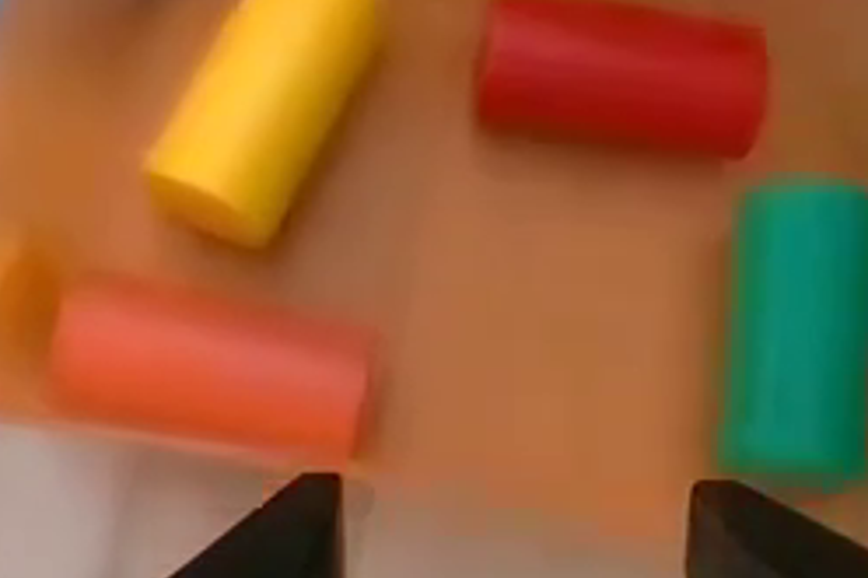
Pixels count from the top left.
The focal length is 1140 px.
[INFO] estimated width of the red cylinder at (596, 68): 28 millimetres
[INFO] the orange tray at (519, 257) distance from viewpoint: 256 millimetres
